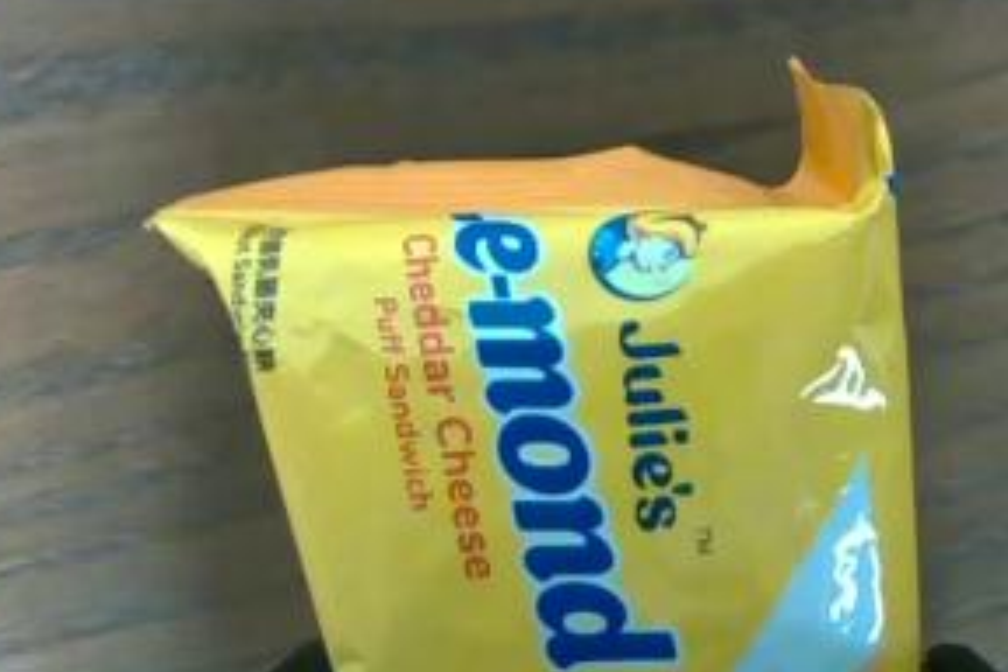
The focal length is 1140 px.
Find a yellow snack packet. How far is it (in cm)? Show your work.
Position in the image: (572, 348)
Edge pixels: (316, 611), (910, 480)
Apparent size = √((910 − 316)² + (611 − 480)²) = 608 px
Real size ≈ 4.3 cm
Distance from the camera = focal length × real size ÷ apparent size = 1140 × 4.3 ÷ 608 = 8.1 cm
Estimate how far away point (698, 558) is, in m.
0.079
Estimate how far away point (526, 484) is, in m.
0.079
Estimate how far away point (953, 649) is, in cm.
9.0
